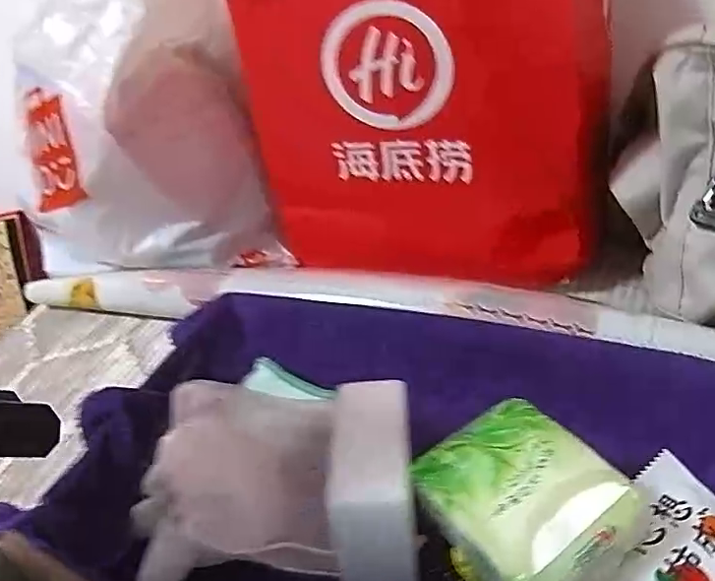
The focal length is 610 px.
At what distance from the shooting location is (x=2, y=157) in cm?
76.5

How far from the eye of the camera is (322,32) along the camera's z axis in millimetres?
362

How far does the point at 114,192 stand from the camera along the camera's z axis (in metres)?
0.433

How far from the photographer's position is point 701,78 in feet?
0.955

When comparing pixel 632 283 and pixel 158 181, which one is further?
pixel 158 181

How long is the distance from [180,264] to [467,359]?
0.253 m

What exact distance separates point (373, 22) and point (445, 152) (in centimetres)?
9.4

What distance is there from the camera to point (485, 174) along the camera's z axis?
1.195 ft

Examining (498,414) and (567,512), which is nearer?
(567,512)

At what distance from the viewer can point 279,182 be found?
45.0 cm

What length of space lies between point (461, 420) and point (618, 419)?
7.9cm

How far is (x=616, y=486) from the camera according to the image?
171 millimetres

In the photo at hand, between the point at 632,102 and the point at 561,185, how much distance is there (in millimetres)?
95

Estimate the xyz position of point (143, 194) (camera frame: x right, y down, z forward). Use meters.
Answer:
(-0.161, -0.078, 0.436)

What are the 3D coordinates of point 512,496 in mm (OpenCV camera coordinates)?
(50, 66, 183)

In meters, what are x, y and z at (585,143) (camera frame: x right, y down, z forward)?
(0.130, -0.093, 0.339)

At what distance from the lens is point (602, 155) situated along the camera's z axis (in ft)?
1.213

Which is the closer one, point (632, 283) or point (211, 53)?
point (632, 283)

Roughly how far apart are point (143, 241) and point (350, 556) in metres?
0.331

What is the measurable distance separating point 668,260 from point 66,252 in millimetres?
477

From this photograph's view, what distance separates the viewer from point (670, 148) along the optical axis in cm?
31.6

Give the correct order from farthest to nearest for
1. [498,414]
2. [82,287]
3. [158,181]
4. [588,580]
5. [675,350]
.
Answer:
[82,287] → [158,181] → [675,350] → [498,414] → [588,580]

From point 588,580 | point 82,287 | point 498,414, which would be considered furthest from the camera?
point 82,287
